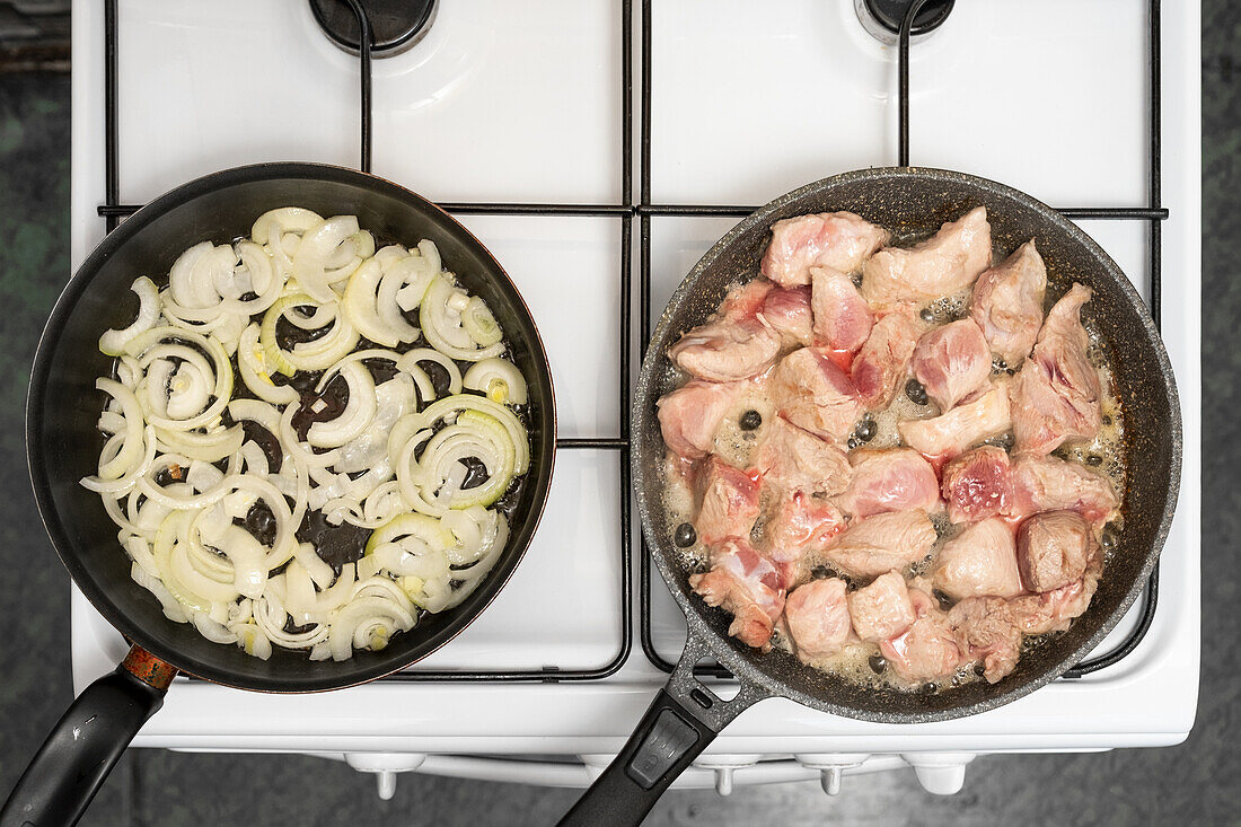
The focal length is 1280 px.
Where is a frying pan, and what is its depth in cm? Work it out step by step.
Pixel: (780, 668)
Edges: (600, 823), (1088, 236)
Size in pixels = √((1088 - 600)² + (823 - 236)²) = 763 px
True size ≈ 33.4 cm
Distance from the camera = focal length · true size / size in pixels = 1280 · 33.4 / 763 = 56.0 cm
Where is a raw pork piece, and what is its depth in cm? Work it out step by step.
Pixel: (1057, 383)
Edges: (1043, 455), (1075, 283)
Size in pixels = √((1075 - 1043)² + (455 - 283)²) = 175 px
True size ≈ 7.8 cm
Distance from the camera = focal length · true size / size in pixels = 1280 · 7.8 / 175 = 57.1 cm
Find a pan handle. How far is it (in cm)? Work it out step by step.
Pixel: (660, 747)
Edges: (588, 826), (742, 682)
Size in pixels = √((742 - 588)² + (826 - 682)²) = 211 px
True size ≈ 8.6 cm
Distance from the camera = focal length · true size / size in pixels = 1280 · 8.6 / 211 = 52.2 cm
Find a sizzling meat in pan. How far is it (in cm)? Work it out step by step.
Pixel: (894, 454)
Edges: (790, 219), (994, 680)
Size in pixels = √((994 - 790)² + (680 - 219)²) = 504 px
True size ≈ 22.5 cm
Distance from the camera = focal length · true size / size in pixels = 1280 · 22.5 / 504 = 57.1 cm
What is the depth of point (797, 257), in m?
0.563
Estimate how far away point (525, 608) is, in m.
0.602
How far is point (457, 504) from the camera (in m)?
0.566
